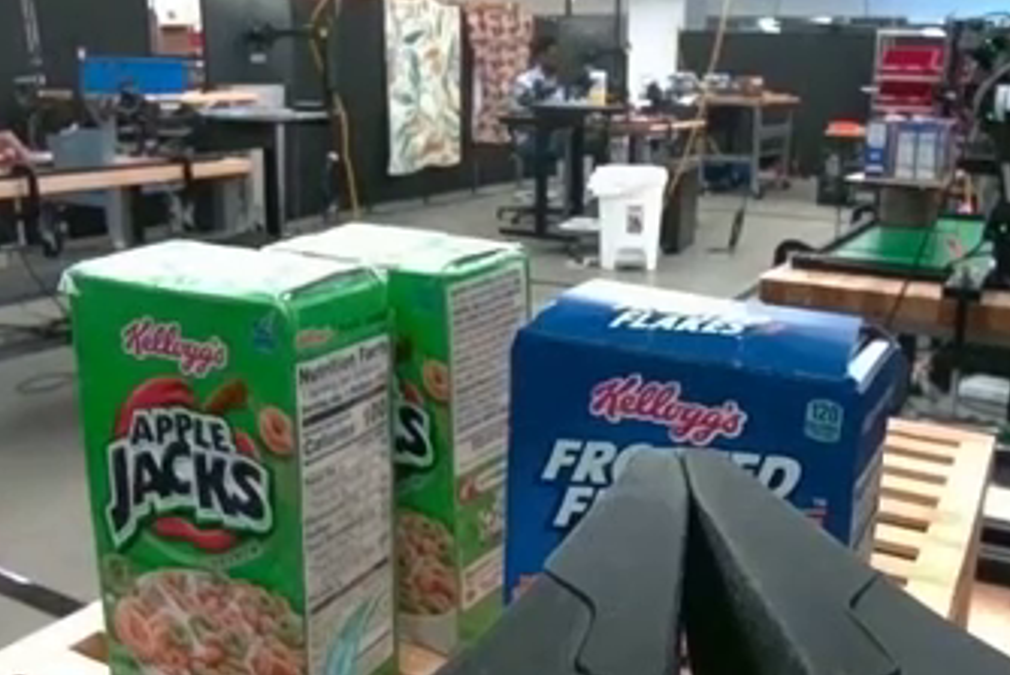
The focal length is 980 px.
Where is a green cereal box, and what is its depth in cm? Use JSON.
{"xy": [234, 337], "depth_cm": 23.7}
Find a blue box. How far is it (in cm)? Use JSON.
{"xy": [648, 367], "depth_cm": 19.7}
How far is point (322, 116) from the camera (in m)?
4.79
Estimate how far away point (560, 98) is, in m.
5.59
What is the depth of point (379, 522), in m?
0.27
